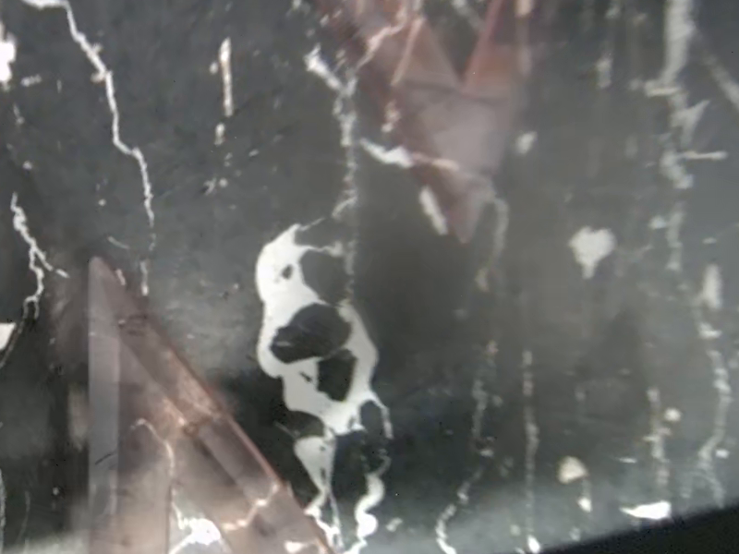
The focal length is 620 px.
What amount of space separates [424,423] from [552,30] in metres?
0.08

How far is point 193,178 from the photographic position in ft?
0.36

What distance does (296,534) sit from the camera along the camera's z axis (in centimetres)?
13.5

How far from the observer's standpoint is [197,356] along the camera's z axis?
0.12 meters

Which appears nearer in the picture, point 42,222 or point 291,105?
point 42,222

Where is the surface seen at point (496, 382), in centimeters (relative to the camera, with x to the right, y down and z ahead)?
(2.5, 2.2, 15.6)

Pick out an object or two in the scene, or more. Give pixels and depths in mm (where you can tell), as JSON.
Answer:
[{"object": "clear triangular ruler", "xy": [131, 485]}, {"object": "purple-tinted ruler", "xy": [400, 33], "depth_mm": 126}]

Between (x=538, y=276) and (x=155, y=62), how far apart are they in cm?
9.6

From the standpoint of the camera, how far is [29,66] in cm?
8.9

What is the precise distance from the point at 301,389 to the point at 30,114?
7.3 centimetres

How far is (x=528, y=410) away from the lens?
0.536ft

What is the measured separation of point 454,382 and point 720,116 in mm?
86

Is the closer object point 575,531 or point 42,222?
point 42,222

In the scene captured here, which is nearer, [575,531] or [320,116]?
[320,116]

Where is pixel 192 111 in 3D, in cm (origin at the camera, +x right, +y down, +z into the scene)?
(-3.1, -2.8, 10.6)

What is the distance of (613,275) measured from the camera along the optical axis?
16.9 centimetres

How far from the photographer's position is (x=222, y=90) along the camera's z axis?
109 mm

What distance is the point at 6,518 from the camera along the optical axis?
0.10 metres
